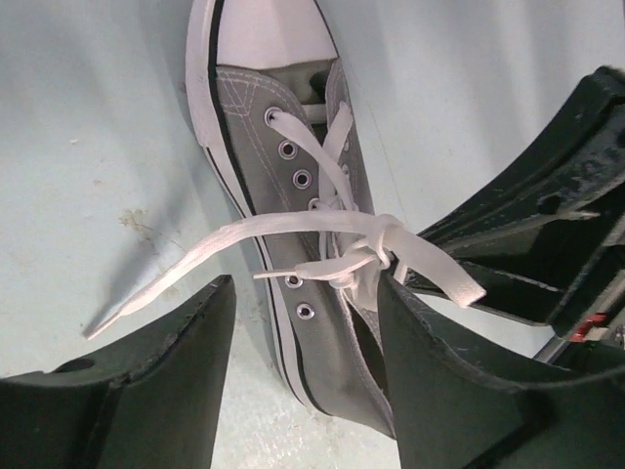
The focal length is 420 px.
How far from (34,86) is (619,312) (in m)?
0.262

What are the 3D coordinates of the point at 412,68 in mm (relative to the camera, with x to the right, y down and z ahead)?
(73, -120, 305)

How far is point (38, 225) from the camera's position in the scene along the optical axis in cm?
18.0

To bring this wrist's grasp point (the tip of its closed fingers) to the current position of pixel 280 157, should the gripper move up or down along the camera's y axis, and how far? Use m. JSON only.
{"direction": "up", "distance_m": 0.054}

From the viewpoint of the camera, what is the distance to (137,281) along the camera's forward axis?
0.204 m

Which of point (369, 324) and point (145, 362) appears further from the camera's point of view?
point (369, 324)

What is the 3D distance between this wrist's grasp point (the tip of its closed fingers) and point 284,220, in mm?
51

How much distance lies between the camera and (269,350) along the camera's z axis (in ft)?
0.816

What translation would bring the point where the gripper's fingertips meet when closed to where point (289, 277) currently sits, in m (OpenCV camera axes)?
(-0.008, 0.003, 0.056)

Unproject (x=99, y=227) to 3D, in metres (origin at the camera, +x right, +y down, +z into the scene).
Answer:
(-0.099, -0.003, 0.194)

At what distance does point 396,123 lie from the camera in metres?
0.298

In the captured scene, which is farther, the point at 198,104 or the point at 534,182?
the point at 198,104

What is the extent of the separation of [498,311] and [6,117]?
23.1 centimetres

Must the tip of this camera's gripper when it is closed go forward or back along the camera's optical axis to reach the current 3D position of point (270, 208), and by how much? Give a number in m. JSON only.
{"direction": "forward", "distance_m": 0.051}

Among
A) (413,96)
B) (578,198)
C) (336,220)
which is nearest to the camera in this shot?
(578,198)

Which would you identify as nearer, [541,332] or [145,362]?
[145,362]

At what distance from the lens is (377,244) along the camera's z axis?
0.575ft

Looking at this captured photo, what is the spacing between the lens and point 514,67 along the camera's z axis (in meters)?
0.377

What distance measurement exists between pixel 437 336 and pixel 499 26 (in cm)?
36.3

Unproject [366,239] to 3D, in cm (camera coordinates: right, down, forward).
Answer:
(2.3, 0.2, 17.9)

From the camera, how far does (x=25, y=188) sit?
0.580 ft

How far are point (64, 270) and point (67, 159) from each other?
49 millimetres

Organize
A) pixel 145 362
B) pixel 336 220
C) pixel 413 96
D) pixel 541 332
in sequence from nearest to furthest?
pixel 145 362 → pixel 336 220 → pixel 413 96 → pixel 541 332

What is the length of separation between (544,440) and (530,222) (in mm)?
130

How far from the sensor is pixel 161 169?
0.208m

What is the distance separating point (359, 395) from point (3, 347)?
0.164 metres

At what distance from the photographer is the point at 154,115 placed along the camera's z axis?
0.672ft
